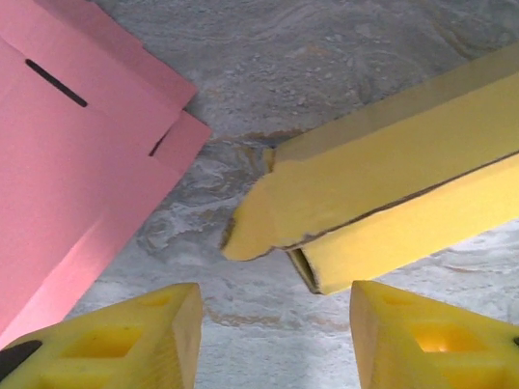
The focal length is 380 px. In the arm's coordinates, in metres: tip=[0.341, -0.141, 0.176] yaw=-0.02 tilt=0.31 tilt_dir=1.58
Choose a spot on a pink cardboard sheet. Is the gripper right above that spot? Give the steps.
Pink cardboard sheet: pixel (43, 190)
Spot straight below the gripper: (276, 181)
Offset right in the image ≈ -0.141 m
Offset up in the image ≈ 0.000 m
Image right, in the arm's axes = (cos(yaw), sin(yaw)) = (cos(-0.02), sin(-0.02)) = (1.000, -0.020)
Image up, in the arm's axes = (-sin(yaw), cos(yaw)) = (0.020, 1.000)
Move = offset right · image right + offset up · image up = -0.141 · (1.000, -0.020) + 0.000 · (0.020, 1.000) = (-0.141, 0.003) m
New position = tip + move = (0.341, -0.141) + (-0.141, 0.003) = (0.200, -0.138) m
Length of the move = √((-0.141)² + 0.003²) = 0.141 m
Lined up (within 0.02 m)? 0.141 ≥ 0.02, so no
